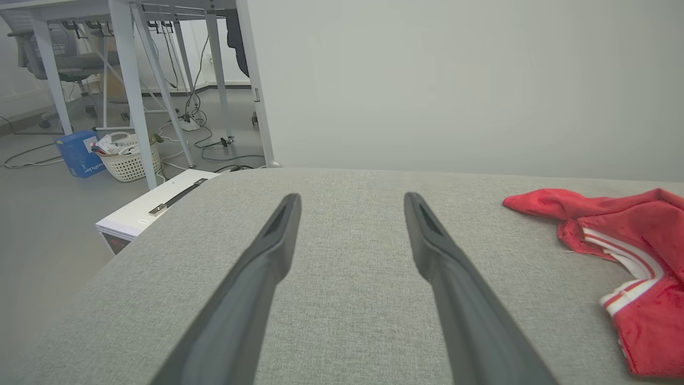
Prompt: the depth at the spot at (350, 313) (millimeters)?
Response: 234 millimeters

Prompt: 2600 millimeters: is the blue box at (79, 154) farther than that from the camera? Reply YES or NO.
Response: NO

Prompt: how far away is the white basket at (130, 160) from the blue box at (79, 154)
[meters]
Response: 0.301 meters

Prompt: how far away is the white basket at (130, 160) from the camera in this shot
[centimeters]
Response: 115.8 centimeters

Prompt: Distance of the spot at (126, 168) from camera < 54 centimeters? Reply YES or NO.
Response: NO

